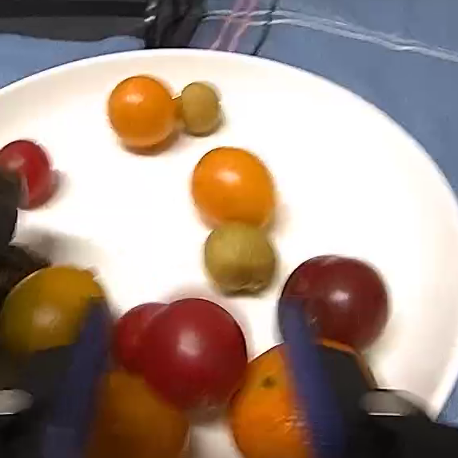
(1) I'm trying to figure out if the red fruit located at (24, 158) or the red tomato located at (193, 364) is closer to the camera. Which? Return JSON.
Solution: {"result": "red tomato"}
(2) Judging by the image, how wide do you think the red tomato located at (193, 364) is (centimetres)? A rough figure will do. Return JSON.
Solution: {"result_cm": 3}
(3) What distance separates the bigger orange located at (232, 187) from the camera (centimetres)? A rough figure will do. Return JSON.
Solution: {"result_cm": 20}
